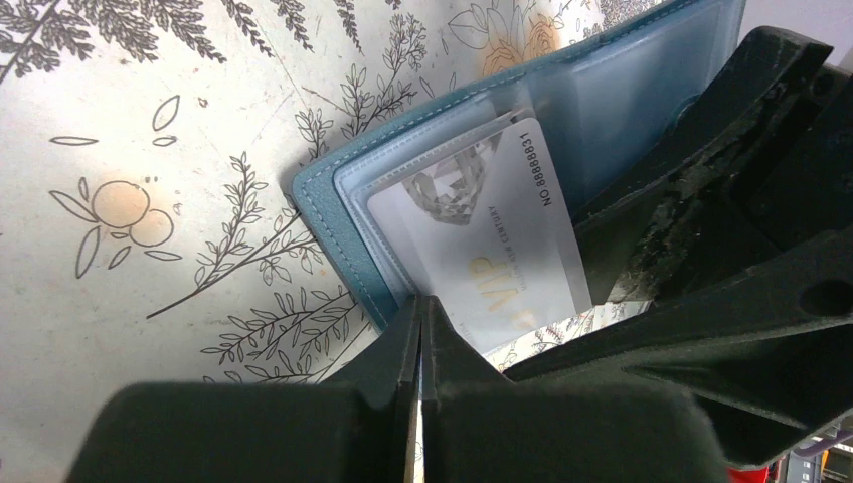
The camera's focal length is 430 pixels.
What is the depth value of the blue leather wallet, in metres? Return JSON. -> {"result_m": 0.132}
